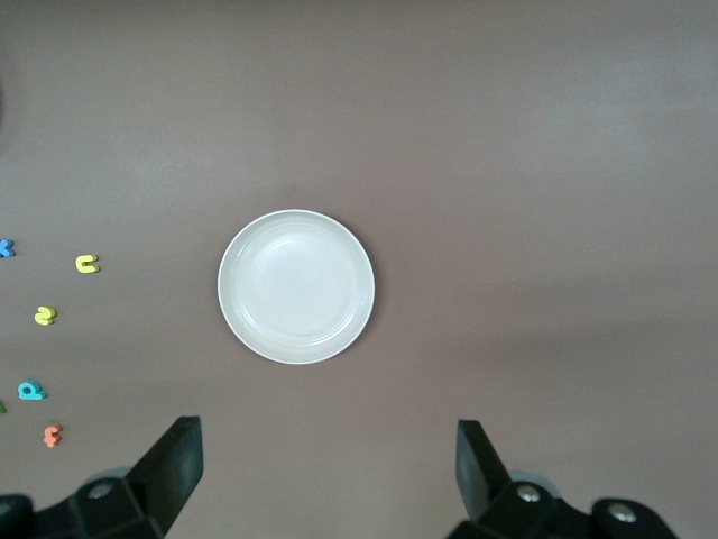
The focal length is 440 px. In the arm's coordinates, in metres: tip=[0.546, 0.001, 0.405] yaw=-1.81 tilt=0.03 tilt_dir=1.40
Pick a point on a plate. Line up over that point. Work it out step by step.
Plate: pixel (295, 281)
Spot straight below the gripper: (361, 281)
Offset right in the picture ≈ -0.086 m
Offset up in the picture ≈ 0.000 m
Picture right, in the arm's axes = (cos(yaw), sin(yaw)) = (cos(-1.81), sin(-1.81)) = (-0.237, -0.972)
Picture up, in the arm's axes = (-sin(yaw), cos(yaw)) = (0.972, -0.237)
Move = offset right × picture right + offset up × picture up = -0.086 × (-0.237, -0.972) + 0.000 × (0.972, -0.237) = (0.020, 0.084) m
Target = tip + move = (0.546, 0.001) + (0.020, 0.084) = (0.566, 0.085) m
Distance to move = √(0.020² + 0.084²) = 0.086 m
Lined up before moving (within 0.02 m)? 0.086 ≥ 0.02, so no
